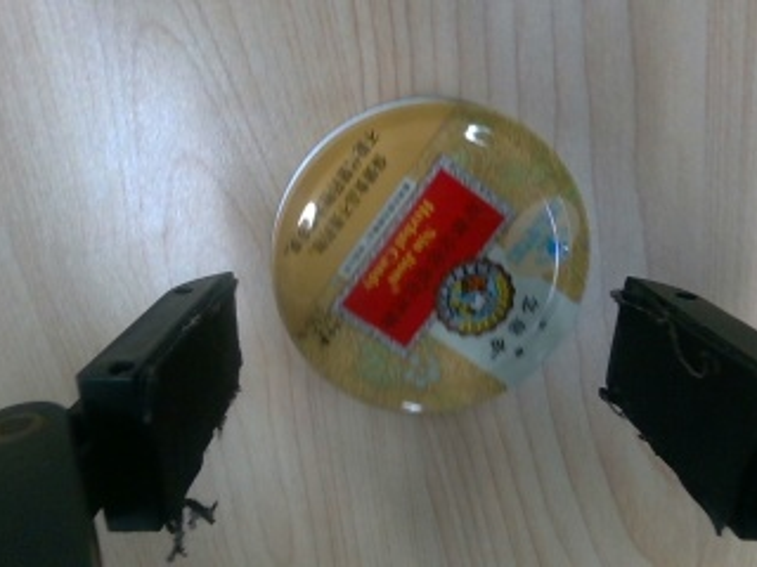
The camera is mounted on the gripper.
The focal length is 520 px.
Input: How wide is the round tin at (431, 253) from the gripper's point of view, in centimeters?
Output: 6.9 centimeters
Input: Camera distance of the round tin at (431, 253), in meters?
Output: 0.111 meters
